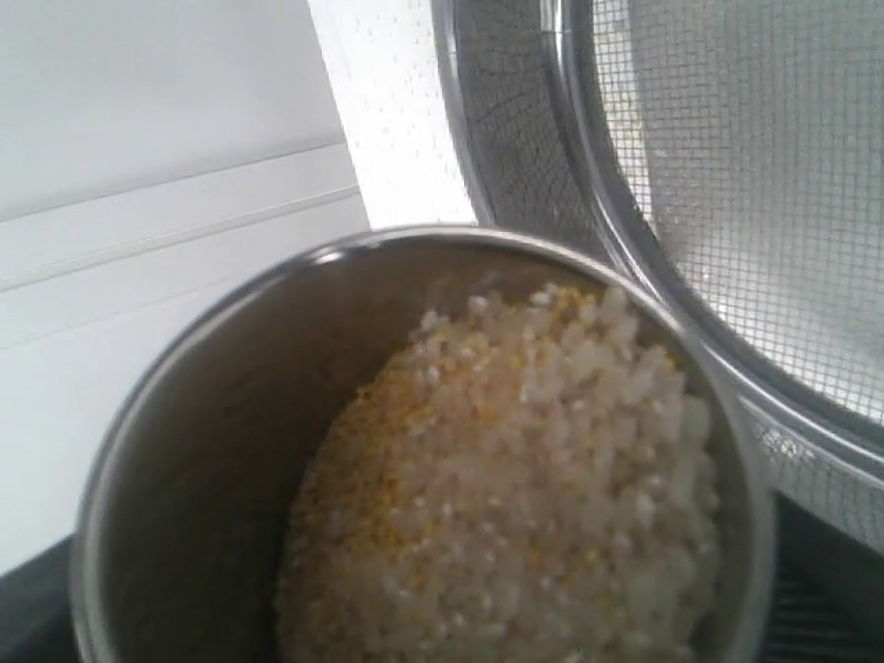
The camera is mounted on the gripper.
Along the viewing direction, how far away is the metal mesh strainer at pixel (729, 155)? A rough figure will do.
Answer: 182 mm, roughly.
